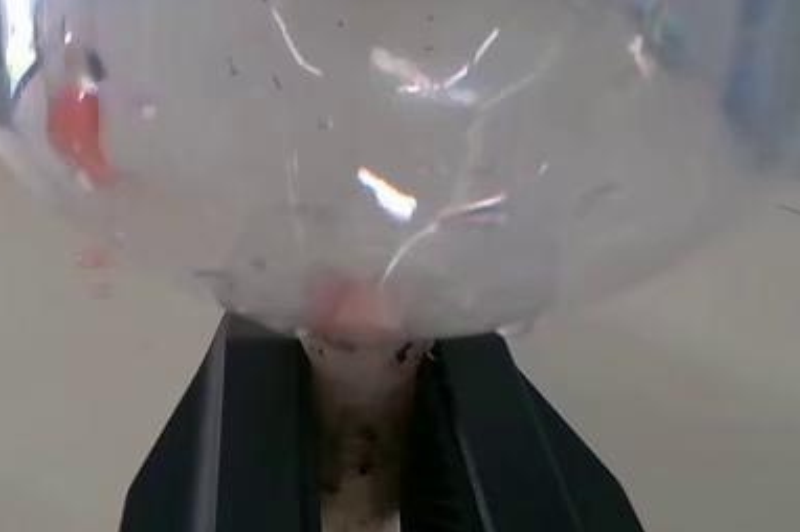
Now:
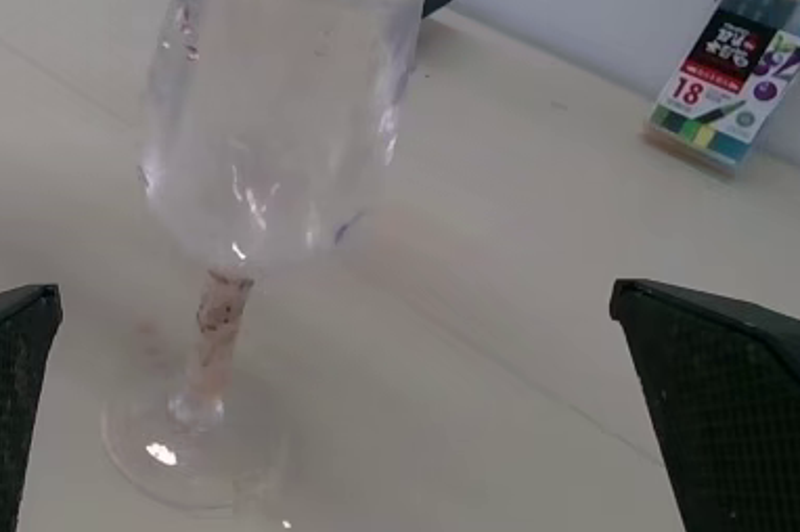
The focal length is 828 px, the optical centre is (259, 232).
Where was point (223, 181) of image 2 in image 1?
moved
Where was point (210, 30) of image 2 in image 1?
moved
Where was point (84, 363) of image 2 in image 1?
[12, 371]
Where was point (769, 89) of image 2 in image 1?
out of view
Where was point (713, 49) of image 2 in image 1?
out of view
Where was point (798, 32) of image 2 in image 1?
out of view
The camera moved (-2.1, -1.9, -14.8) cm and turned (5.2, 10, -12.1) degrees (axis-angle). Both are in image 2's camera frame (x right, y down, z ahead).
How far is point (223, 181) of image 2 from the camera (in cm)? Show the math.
In image 1: it moved, so can't triangulate
Depth: about 21.1 cm
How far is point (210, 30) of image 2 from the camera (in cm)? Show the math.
In image 1: it moved, so can't triangulate
Depth: about 19.5 cm
